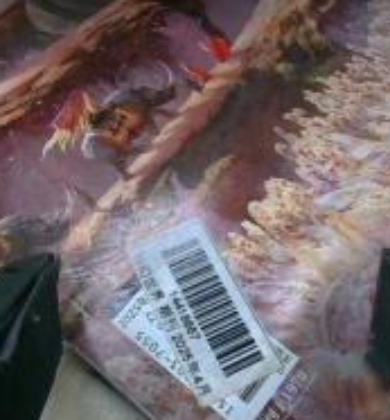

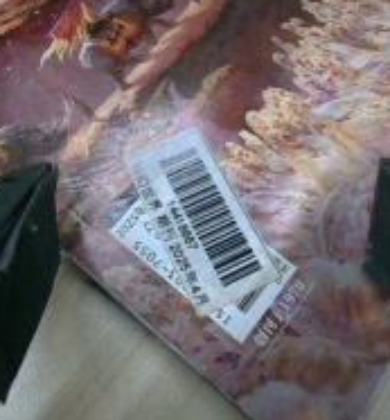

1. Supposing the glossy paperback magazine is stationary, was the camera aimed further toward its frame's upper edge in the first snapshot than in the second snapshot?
yes
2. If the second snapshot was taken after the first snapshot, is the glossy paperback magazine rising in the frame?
yes
